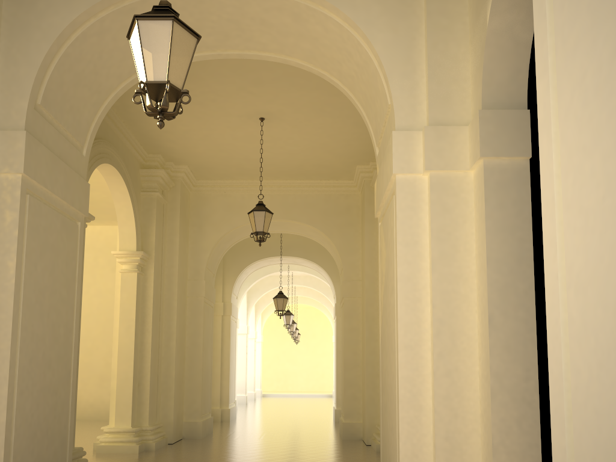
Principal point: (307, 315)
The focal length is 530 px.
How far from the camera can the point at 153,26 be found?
336 centimetres

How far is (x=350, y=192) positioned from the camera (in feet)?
45.1

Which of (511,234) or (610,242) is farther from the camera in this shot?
(511,234)

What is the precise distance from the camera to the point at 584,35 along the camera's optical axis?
1535mm

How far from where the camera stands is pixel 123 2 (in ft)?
17.9

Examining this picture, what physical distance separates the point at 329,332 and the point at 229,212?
88.3ft

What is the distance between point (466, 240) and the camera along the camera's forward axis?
4864 mm

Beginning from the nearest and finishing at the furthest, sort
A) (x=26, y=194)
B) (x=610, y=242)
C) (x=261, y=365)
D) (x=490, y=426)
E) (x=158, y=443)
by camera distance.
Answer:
1. (x=610, y=242)
2. (x=490, y=426)
3. (x=26, y=194)
4. (x=158, y=443)
5. (x=261, y=365)

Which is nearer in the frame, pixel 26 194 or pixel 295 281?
pixel 26 194

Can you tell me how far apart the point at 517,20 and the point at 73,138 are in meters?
4.84

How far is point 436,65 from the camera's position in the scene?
5045 millimetres

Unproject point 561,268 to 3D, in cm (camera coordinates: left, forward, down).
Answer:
(-82, 170, -15)

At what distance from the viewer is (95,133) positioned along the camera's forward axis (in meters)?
6.55

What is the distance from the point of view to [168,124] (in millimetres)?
10536

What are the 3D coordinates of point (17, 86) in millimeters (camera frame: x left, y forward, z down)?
(2853, 5167, -2237)

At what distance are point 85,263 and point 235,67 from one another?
1191 centimetres

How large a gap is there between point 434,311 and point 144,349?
8359mm

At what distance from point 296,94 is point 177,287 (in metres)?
5.42

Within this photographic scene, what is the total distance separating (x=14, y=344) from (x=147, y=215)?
295 inches

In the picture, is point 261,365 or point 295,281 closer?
point 295,281

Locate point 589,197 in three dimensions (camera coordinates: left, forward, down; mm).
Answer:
(-803, 1501, -335)

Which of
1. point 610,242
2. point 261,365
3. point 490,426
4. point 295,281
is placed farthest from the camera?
point 261,365

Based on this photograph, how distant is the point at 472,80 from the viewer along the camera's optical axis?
4958 millimetres
